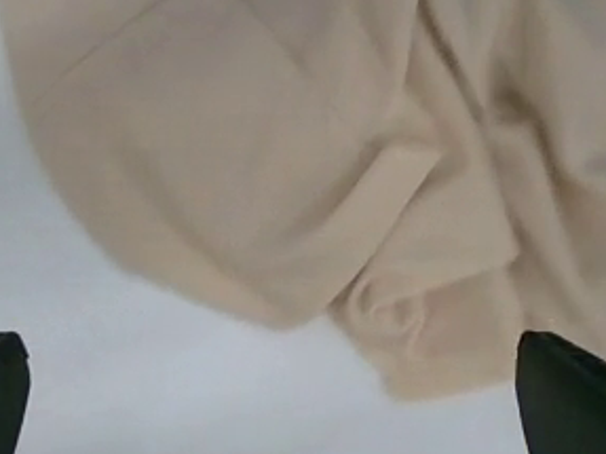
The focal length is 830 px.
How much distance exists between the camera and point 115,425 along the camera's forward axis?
0.327 m

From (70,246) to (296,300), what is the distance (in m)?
0.095

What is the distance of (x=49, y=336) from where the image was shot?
0.332 metres

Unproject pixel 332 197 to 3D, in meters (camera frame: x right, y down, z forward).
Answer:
(0.011, -0.010, 0.300)

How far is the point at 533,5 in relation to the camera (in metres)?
0.258

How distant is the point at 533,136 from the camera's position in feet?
0.890

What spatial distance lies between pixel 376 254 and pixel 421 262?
16 millimetres

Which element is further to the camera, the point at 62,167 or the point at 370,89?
the point at 62,167

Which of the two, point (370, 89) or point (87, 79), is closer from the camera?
point (370, 89)

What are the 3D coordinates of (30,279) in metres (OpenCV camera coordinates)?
(-0.110, 0.022, 0.333)

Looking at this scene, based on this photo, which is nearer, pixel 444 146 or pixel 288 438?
pixel 444 146

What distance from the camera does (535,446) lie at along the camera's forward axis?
0.455 feet

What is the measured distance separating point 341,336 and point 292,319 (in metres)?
0.020

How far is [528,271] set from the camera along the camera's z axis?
11.37 inches

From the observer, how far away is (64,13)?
1.096 feet

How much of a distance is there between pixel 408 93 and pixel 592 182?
0.219ft

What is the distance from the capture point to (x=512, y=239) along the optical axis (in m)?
0.283

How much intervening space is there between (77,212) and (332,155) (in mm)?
108

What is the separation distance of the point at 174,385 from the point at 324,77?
132mm

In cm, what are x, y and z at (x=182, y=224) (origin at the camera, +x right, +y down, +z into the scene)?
(-4.7, -0.1, 32.5)

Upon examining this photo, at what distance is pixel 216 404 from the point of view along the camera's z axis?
322 millimetres
